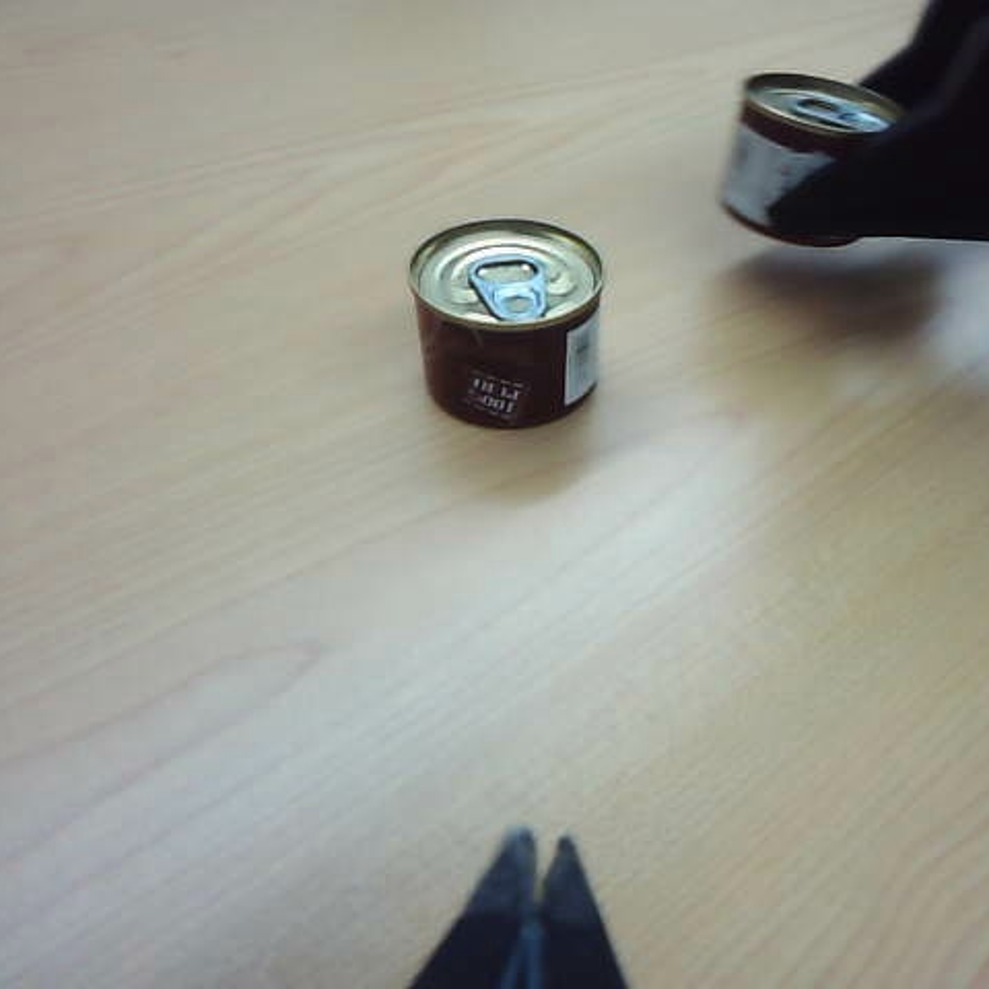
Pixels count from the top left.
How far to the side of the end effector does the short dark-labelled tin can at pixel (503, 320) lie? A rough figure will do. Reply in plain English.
The lateral shift required before the jaws line up with the short dark-labelled tin can at pixel (503, 320) is 0.03 m to the left.

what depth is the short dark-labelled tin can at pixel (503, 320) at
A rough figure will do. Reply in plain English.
Along the camera's viewing axis, the short dark-labelled tin can at pixel (503, 320) is 0.25 m out.

